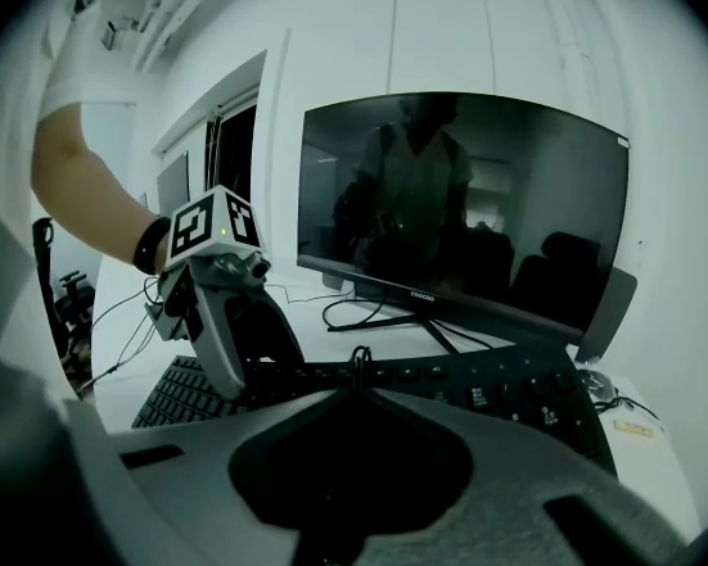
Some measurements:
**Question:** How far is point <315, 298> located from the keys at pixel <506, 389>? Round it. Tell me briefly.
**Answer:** They're about 51 cm apart.

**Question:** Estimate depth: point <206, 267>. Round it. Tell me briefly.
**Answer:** Maybe 14 cm.

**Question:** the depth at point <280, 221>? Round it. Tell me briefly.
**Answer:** 76 cm, roughly.

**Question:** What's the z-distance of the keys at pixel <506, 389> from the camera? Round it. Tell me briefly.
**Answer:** Its depth is about 9 cm.

